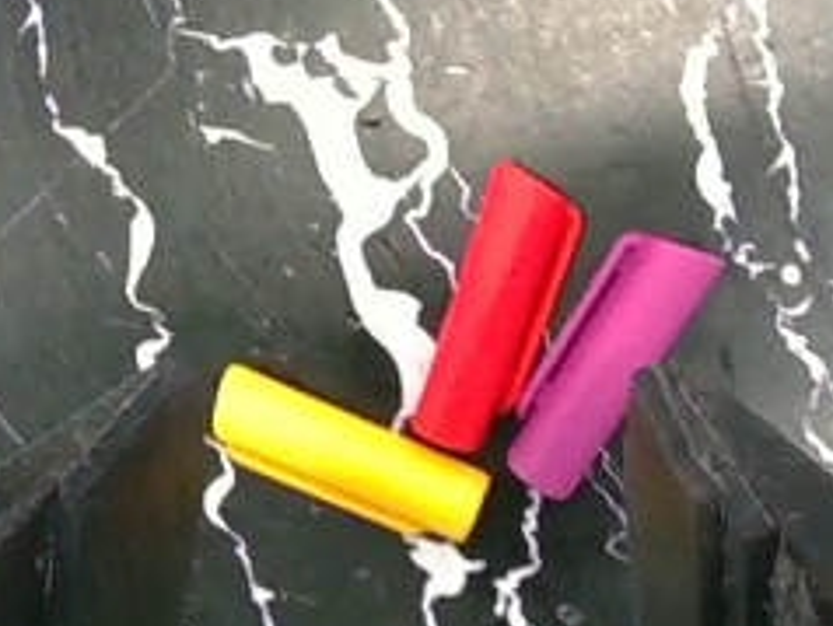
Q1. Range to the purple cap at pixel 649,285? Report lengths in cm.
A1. 19.4 centimetres, roughly.

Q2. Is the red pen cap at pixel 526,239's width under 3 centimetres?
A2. Yes

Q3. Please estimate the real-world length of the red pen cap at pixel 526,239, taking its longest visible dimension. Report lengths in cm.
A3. around 4.1 centimetres

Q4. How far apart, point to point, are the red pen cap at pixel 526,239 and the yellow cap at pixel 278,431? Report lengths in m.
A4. Just about 0.046 metres.

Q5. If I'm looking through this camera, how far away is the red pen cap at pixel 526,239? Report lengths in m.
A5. 0.196 metres, roughly.

